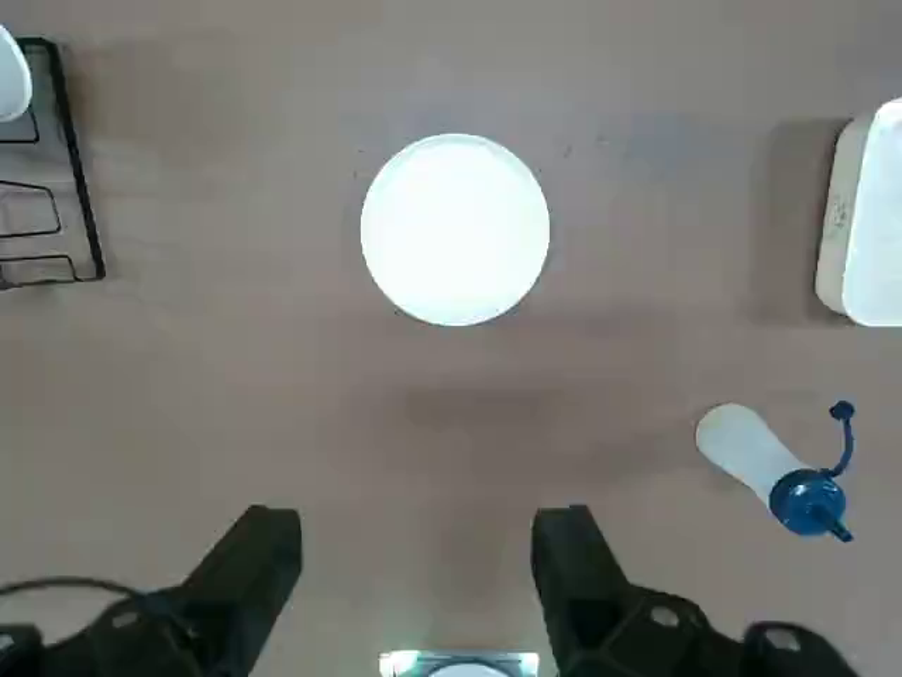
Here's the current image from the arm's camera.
Input: If the camera swivels sideways, in which direction, left or right, does the bottle at (804, 497) get centred before it is lost?
Output: right
Input: Splitting the image down the middle and listing items per half, on which half's list, left or right, does the bottle at (804, 497) appear?
Output: right
